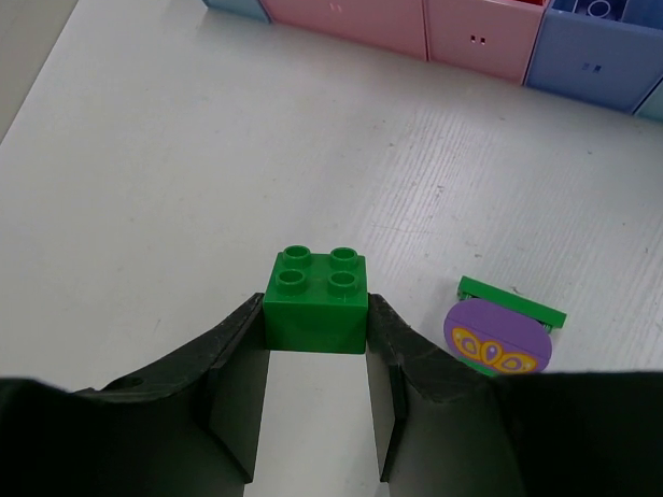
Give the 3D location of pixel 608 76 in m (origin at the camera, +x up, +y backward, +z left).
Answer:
(0.108, -0.263, -0.174)

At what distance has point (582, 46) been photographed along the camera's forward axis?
0.820 feet

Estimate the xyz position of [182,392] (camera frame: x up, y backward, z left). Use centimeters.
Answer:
(-2.3, -6.6, 2.4)

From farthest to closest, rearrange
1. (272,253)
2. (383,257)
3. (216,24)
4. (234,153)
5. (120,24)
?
(120,24) → (216,24) → (234,153) → (272,253) → (383,257)

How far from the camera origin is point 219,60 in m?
0.390

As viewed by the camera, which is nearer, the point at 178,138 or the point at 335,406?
the point at 335,406

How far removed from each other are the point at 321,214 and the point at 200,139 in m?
0.138

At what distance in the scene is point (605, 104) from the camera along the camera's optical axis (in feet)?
0.947

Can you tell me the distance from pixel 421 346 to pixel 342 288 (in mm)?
42

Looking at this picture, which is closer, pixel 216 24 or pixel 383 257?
pixel 383 257

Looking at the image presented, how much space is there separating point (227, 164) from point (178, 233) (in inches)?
2.91

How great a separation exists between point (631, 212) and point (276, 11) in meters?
0.318

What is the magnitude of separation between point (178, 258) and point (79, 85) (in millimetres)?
229

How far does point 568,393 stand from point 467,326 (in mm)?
236

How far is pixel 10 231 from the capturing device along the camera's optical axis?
0.415 meters

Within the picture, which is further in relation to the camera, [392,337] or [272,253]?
[272,253]

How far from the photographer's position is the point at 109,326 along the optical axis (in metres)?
0.362

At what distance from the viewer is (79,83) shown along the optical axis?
431mm

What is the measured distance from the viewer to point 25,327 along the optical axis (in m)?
0.386

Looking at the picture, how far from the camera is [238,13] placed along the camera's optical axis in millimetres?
394

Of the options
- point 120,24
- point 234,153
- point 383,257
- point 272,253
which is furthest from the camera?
point 120,24

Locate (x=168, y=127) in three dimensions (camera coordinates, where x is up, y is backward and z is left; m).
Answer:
(0.112, -0.389, 0.151)

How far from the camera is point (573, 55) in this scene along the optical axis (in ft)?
0.852
